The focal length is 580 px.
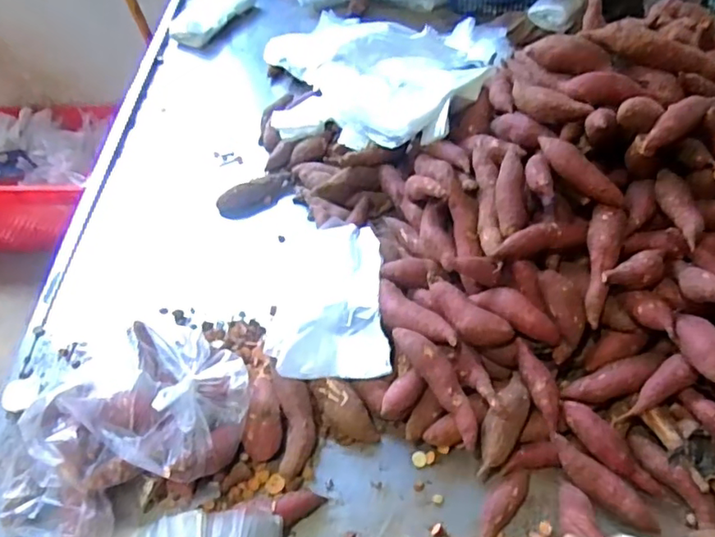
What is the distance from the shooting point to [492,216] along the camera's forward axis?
731 mm

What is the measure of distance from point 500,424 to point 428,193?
30.8 cm

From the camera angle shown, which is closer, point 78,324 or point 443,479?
point 443,479

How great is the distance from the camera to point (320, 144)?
1.028m

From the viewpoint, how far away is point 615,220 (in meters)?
0.679

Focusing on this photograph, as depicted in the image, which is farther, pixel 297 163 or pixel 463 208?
pixel 297 163

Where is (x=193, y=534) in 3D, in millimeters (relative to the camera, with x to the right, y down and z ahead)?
(-170, 279, 618)

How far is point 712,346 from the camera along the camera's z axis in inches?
22.92

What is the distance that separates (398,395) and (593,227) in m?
0.311

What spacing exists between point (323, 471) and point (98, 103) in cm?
180.5

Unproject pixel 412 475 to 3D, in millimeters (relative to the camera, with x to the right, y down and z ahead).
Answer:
(66, 245, 677)

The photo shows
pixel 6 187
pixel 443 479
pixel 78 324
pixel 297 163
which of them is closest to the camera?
pixel 443 479

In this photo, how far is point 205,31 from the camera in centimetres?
130.9

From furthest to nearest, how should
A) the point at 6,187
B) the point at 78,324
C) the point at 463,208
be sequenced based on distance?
the point at 6,187 > the point at 78,324 > the point at 463,208

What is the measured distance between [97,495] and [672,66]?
0.845 metres

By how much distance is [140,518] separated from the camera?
668 mm

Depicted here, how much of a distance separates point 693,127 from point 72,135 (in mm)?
1996

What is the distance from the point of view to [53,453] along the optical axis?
2.136 ft

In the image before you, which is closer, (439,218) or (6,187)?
(439,218)

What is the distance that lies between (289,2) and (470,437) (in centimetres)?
121.3

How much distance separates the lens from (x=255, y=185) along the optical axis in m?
0.986

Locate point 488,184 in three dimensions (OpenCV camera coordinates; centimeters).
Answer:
(17.3, -11.0, 75.5)

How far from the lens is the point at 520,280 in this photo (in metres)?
0.713
